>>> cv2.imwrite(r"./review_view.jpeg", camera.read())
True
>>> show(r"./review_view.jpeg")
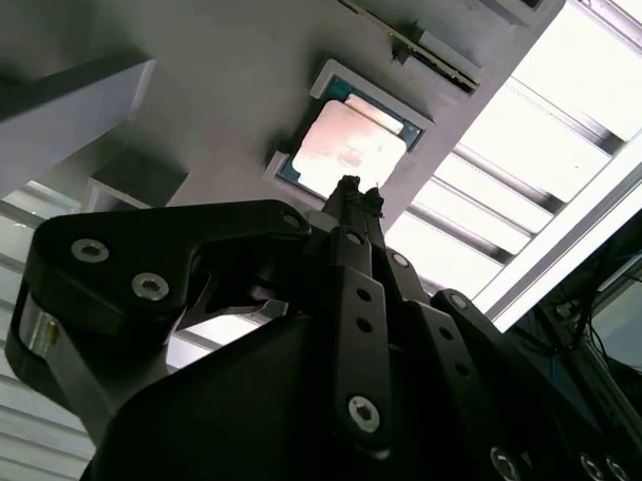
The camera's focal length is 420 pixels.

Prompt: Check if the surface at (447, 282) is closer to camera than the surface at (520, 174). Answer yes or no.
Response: No

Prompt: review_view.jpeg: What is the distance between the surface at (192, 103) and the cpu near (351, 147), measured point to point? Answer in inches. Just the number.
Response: 3.1

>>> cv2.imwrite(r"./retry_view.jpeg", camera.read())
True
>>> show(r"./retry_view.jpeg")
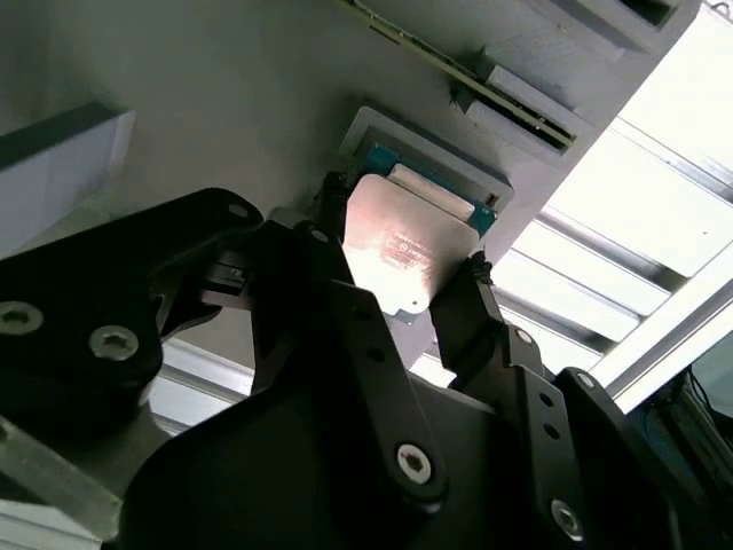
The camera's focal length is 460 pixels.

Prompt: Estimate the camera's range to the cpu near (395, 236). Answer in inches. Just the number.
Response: 5.6

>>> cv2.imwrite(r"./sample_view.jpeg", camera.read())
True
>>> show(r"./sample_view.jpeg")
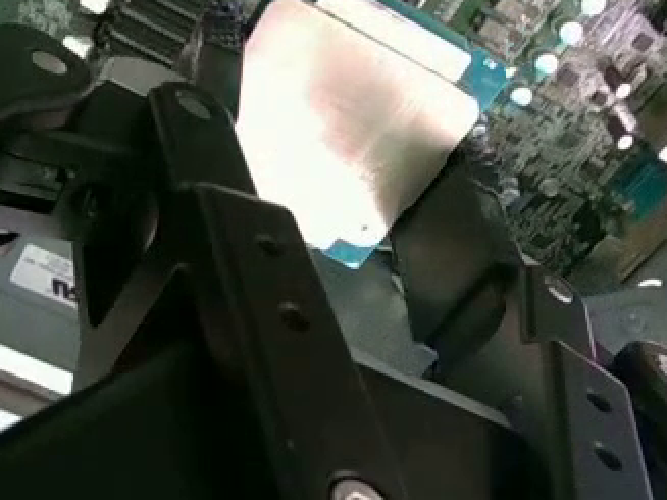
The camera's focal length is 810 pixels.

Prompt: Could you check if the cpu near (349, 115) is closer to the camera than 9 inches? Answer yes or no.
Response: Yes

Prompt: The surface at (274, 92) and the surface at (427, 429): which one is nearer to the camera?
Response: surface at (427, 429)

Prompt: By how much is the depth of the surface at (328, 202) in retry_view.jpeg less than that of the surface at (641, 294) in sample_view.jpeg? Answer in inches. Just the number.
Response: 6.5

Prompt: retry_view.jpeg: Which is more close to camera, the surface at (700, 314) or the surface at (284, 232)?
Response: surface at (284, 232)

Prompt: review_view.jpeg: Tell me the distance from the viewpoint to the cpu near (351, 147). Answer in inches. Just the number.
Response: 7.6

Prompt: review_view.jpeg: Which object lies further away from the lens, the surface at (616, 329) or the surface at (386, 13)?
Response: surface at (616, 329)

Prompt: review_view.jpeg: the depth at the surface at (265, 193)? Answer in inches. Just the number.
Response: 8.7

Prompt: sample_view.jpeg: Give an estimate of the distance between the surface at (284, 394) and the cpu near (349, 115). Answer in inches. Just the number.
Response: 3.2

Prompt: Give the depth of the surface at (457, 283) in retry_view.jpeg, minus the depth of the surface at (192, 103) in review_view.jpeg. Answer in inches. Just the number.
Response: -2.0

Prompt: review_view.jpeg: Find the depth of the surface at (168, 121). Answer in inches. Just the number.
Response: 8.0

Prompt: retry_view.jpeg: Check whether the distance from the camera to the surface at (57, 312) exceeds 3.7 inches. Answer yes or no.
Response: No

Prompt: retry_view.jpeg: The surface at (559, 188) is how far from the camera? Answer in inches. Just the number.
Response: 6.5

